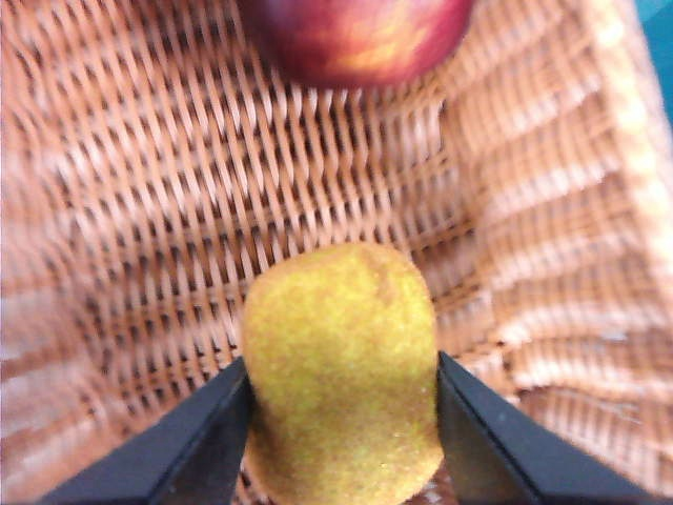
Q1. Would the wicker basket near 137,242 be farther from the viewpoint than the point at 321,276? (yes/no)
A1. yes

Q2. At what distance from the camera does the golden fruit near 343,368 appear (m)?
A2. 0.105 m

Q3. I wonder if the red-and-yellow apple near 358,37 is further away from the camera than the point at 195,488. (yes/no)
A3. yes

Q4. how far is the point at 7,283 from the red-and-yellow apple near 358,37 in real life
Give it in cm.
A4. 11.6 cm

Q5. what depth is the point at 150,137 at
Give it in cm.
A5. 16.1 cm

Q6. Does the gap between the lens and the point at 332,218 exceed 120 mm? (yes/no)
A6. yes

